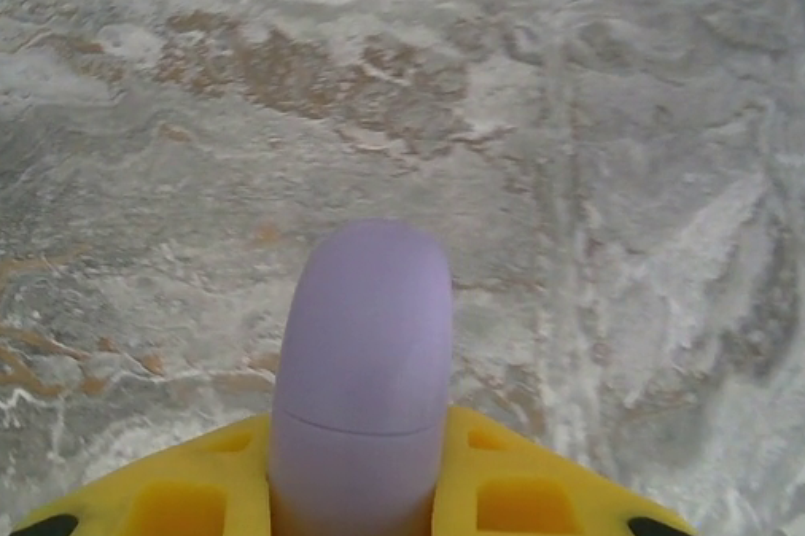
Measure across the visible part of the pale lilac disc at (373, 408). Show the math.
True span ≈ 1.8 cm
Opposite edges: (274, 397), (445, 416)
Apparent span = √((445 − 274)² + (416 − 397)²) = 172 px
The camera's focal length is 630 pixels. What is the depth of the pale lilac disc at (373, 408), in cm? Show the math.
Distance from the camera = focal length × true span ÷ apparent span = 630 × 1.8 ÷ 172 = 6.6 cm
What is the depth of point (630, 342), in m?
0.28
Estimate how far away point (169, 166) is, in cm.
17.6
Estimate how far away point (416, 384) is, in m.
0.06
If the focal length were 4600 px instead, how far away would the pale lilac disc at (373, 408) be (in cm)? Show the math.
Distance from the camera = focal length × true span ÷ apparent span = 4600 × 1.8 ÷ 172 = 48.1 cm
